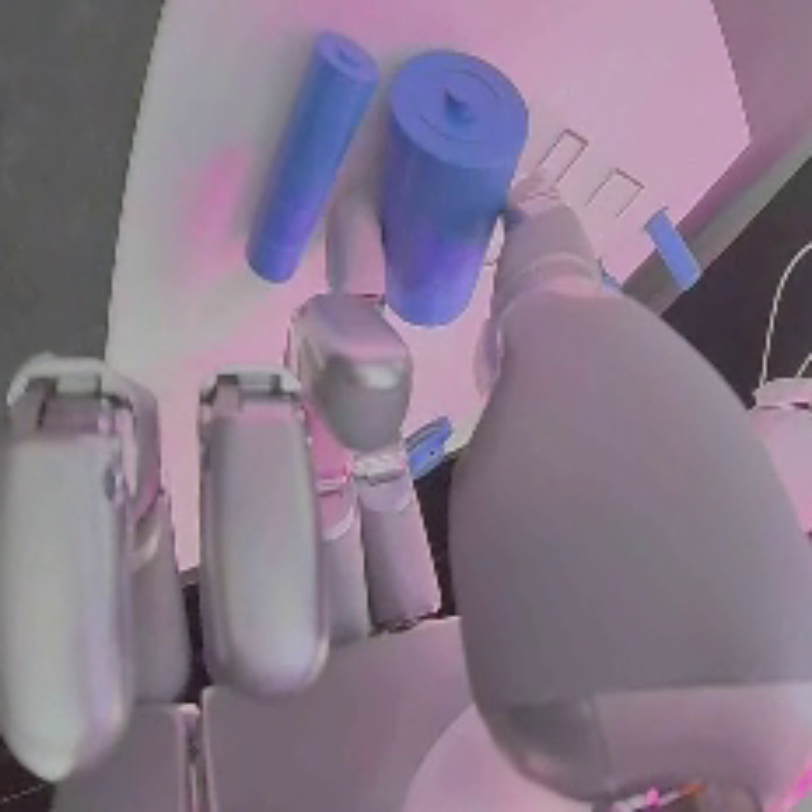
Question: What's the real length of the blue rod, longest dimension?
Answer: At full length, the blue rod measures close to 5 centimetres.

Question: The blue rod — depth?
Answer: Looking through the camera, the blue rod is about 9 centimetres away.

